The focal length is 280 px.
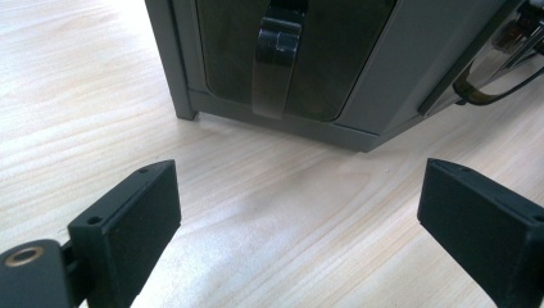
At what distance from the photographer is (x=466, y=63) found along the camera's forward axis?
0.133m

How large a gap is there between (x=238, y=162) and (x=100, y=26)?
0.176m

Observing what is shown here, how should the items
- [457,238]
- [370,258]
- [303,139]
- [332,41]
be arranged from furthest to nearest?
[303,139], [370,258], [332,41], [457,238]

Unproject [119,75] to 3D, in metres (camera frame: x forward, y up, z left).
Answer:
(0.202, 0.058, 0.111)

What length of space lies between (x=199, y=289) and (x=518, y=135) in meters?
0.254

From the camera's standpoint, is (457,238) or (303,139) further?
(303,139)

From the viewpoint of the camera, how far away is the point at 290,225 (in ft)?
0.508

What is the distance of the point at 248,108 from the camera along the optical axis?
0.552 ft

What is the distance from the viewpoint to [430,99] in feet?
0.509

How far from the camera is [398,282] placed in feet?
0.475

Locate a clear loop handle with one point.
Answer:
(276,63)

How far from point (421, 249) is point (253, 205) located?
9.8cm

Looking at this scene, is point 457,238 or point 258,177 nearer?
point 457,238

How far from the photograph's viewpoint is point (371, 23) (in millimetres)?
109

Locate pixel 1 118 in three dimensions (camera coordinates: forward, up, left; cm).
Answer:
(17.0, 2.2, 16.6)

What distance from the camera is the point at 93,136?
0.560ft

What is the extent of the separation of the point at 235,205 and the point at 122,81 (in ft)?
0.415

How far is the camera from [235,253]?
0.143 meters
